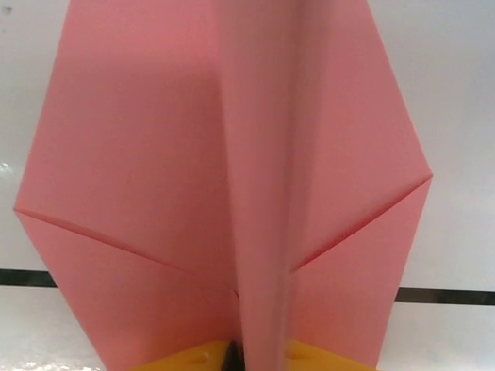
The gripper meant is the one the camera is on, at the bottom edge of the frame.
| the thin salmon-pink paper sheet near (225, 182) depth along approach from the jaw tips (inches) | 0.4 |
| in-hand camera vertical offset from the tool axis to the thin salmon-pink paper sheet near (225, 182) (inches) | up 1.7 |
